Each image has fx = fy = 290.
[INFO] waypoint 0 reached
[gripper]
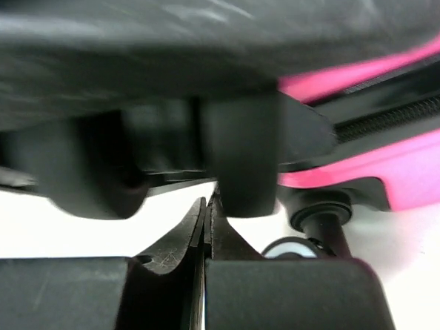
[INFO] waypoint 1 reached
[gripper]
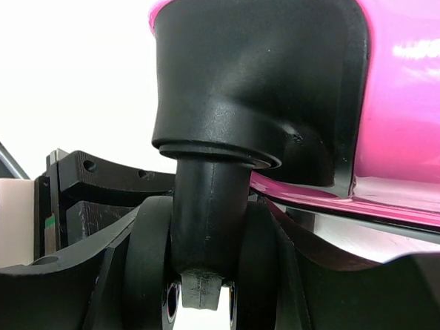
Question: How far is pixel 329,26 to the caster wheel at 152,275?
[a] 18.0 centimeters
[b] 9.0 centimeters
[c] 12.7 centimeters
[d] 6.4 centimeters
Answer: [b]

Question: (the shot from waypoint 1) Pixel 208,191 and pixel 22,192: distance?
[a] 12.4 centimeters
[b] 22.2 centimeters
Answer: [a]

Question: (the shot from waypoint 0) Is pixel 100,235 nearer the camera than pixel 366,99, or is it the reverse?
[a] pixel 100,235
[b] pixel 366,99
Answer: [b]

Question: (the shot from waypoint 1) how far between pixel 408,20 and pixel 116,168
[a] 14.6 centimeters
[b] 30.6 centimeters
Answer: [a]

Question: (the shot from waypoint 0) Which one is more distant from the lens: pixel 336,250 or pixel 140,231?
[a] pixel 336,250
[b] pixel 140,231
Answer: [b]

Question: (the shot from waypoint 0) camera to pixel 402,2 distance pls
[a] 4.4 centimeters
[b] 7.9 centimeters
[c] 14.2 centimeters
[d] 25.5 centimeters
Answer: [a]

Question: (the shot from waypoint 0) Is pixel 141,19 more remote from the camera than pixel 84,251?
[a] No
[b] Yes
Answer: [a]

